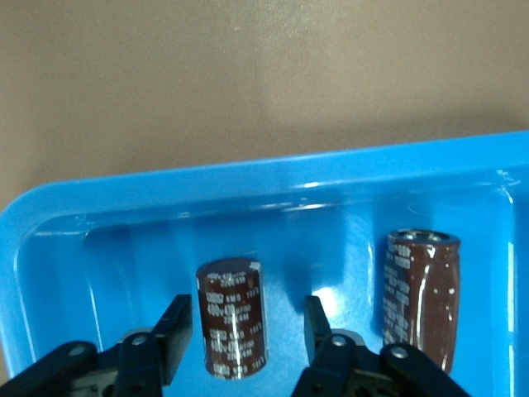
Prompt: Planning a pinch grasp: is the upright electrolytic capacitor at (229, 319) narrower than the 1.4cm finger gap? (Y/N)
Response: N.

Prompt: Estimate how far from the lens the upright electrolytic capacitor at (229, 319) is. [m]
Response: 0.125m.

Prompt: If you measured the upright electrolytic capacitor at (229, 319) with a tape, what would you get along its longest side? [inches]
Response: 2.0in.

